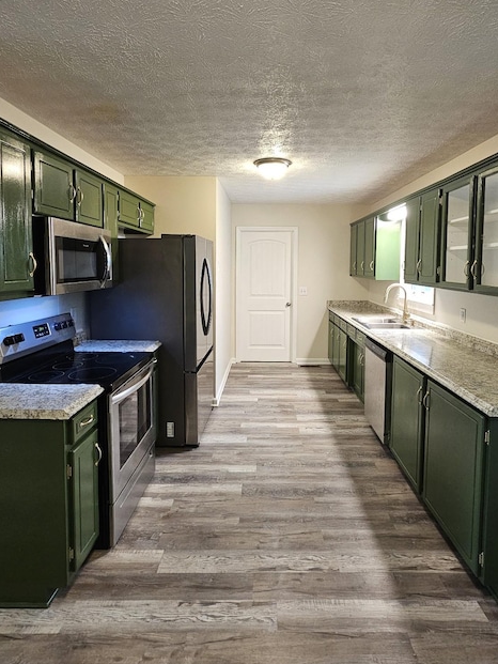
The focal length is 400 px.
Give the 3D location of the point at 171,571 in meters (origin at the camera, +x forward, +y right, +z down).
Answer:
(2.18, -0.38, 1.18)

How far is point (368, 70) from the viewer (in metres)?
1.75

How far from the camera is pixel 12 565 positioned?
198cm

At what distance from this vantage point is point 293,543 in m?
2.35

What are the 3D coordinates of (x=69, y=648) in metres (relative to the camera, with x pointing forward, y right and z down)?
(1.80, -0.71, 1.25)

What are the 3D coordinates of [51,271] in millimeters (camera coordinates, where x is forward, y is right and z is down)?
(2111, -1020, -331)

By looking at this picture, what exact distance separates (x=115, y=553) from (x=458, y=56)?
2979 millimetres

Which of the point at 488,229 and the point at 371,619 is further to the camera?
the point at 488,229

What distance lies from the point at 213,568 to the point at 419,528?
1212 millimetres

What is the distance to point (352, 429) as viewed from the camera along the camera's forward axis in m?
3.87

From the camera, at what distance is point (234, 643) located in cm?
179

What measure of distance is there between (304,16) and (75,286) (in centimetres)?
182

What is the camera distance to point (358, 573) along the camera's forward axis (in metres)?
2.12

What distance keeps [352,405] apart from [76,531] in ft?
10.3

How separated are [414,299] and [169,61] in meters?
3.43

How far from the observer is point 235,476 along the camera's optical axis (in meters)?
3.07

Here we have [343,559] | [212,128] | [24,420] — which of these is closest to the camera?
[24,420]

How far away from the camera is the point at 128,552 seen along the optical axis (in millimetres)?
2331

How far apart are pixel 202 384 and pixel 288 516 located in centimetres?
143

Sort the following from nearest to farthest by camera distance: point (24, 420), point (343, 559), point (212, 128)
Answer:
point (24, 420) → point (343, 559) → point (212, 128)

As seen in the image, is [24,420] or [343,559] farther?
[343,559]

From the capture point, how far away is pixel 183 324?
3.31 m

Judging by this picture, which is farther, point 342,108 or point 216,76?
point 342,108
